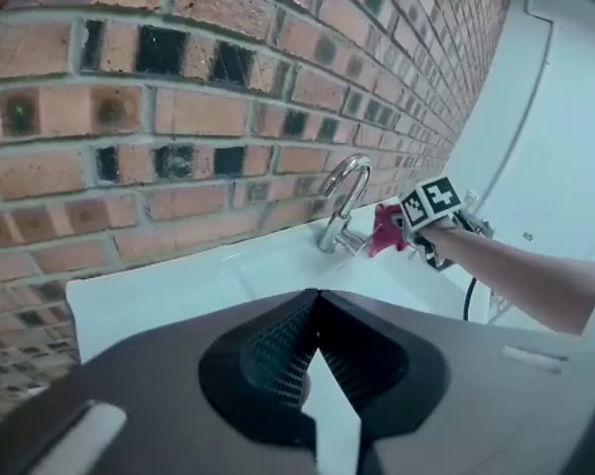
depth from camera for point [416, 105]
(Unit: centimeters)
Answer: It's roughly 45.5 cm from the lens.
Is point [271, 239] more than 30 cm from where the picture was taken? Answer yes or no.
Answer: yes
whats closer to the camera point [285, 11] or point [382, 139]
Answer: The closer one is point [285, 11].
